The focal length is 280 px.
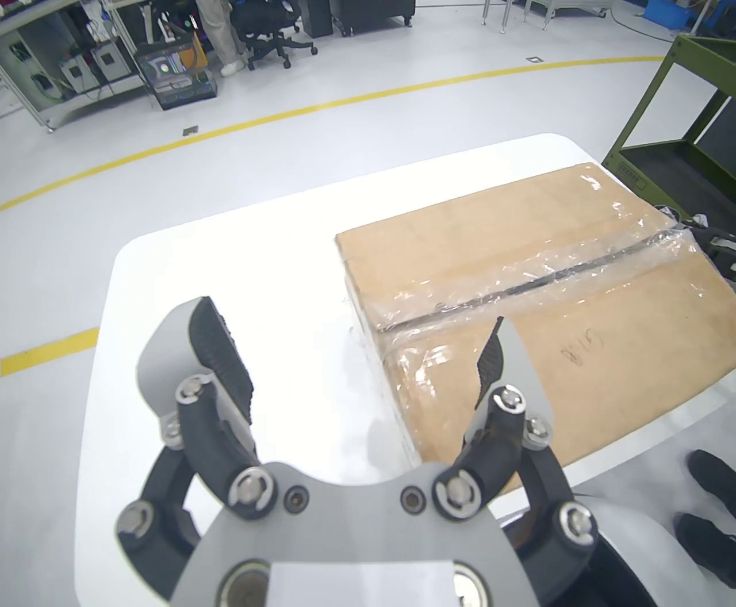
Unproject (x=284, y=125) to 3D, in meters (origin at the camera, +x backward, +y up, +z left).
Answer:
(-1.840, 1.238, 0.503)

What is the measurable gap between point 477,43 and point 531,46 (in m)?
0.499

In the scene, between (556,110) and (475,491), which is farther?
(556,110)

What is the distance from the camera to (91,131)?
6.670 feet

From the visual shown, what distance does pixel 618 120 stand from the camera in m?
1.704

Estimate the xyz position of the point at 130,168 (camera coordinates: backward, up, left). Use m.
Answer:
(-1.714, 0.903, 1.503)

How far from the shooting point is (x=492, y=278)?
9.36 inches

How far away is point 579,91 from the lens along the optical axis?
6.242ft

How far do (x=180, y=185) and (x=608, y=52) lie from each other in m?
3.933

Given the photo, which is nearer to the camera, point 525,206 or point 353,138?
point 525,206

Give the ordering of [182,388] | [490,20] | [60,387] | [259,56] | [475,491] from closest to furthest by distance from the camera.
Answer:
[475,491]
[182,388]
[60,387]
[259,56]
[490,20]

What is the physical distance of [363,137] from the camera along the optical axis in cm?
171.4

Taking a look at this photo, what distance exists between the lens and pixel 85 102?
2088mm

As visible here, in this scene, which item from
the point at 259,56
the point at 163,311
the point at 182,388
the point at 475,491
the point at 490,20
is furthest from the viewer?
the point at 490,20

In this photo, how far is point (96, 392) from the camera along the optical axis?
377 millimetres

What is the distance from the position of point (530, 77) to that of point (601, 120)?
0.684 metres

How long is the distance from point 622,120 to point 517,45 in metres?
1.364

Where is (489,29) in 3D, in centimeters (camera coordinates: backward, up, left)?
(-257.2, 282.1, -133.6)

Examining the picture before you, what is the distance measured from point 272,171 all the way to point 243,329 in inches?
58.29

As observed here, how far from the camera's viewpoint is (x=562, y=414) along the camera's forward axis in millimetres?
184

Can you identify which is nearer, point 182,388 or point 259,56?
point 182,388

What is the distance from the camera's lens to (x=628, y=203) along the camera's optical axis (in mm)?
272

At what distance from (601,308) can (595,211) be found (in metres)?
0.119
